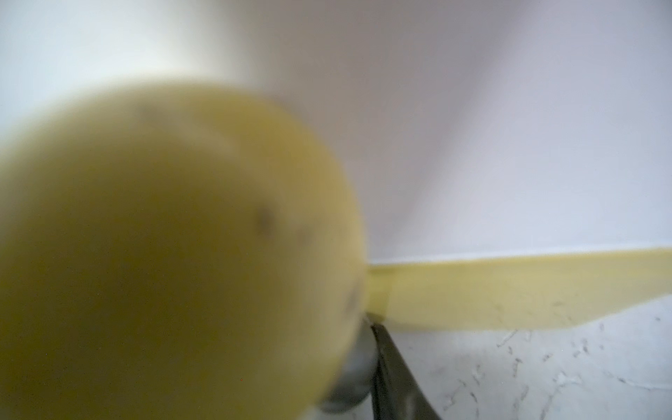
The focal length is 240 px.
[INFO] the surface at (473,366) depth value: 9.9 cm
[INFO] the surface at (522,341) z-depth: 10.0 cm
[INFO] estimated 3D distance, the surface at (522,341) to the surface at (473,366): 2.3 cm
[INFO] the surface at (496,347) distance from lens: 10.1 cm
